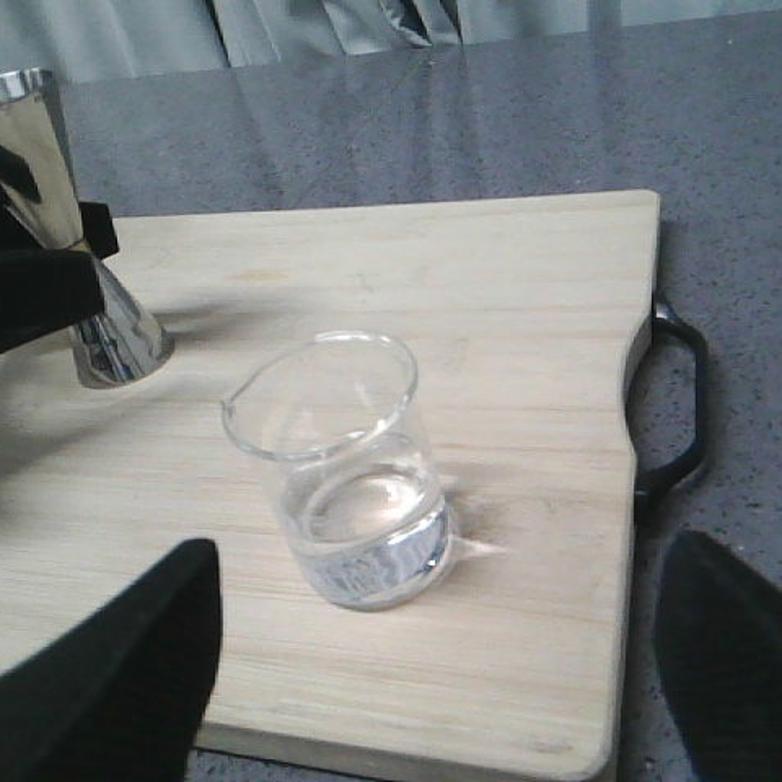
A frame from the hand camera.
Would the black handle at (657, 481) be on the left or right hand side of a person facing the camera head-on?
left
Which way could the jigger at (0, 126) slide in the image and risk hitting the black handle at (657, 481), right or left?
right
Which of the jigger at (0, 126) or the black handle at (657, 481) would a wiper moving downward from the image's top border reach sooner?
the jigger
Suppose a half-photo thumbnail must exclude the jigger at (0, 126). Which half, right or left, should it show?
right
